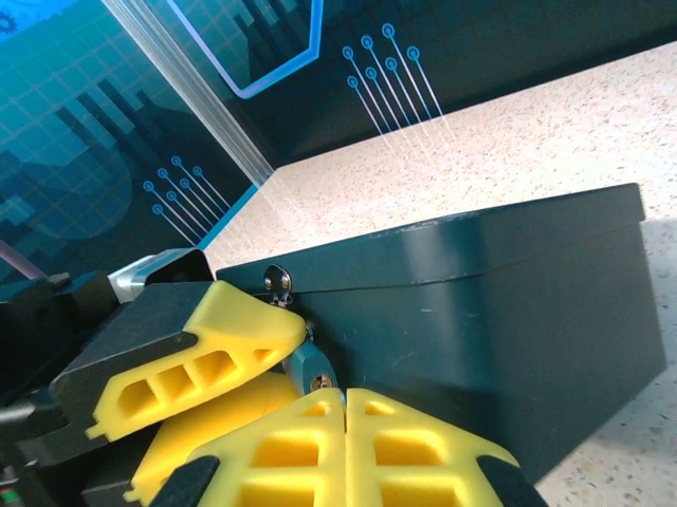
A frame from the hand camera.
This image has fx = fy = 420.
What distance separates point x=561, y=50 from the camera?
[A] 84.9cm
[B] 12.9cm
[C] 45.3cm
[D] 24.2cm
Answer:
C
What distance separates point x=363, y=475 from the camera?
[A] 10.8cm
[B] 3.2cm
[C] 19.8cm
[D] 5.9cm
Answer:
D
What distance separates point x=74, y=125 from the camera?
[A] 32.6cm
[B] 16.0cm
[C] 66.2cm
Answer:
C
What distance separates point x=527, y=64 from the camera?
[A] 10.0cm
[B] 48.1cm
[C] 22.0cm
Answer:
B
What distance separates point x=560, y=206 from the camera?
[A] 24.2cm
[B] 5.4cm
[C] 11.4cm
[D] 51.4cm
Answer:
C
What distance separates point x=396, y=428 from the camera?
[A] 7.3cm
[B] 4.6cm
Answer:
A
